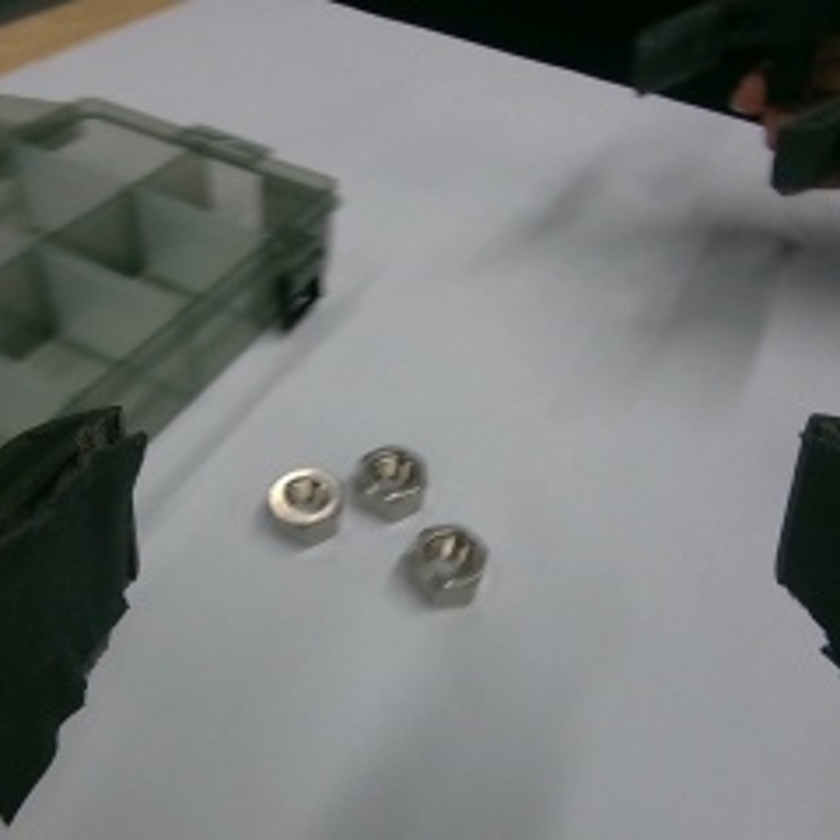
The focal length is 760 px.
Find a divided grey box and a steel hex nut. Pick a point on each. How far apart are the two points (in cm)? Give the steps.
Divided grey box: at (47, 285), depth ≈ 26.5 cm
Steel hex nut: at (302, 498), depth ≈ 24.3 cm
Gap in the image plane ≈ 11.7 cm
Depth gap = 26.5 - 24.3 = 2.2 cm
Distance = √(gap in the image plane² + depth gap²) = √(11.7² + 2.2²) = 11.9 cm
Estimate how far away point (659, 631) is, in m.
0.225
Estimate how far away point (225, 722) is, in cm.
19.4
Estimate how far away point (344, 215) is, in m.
0.364
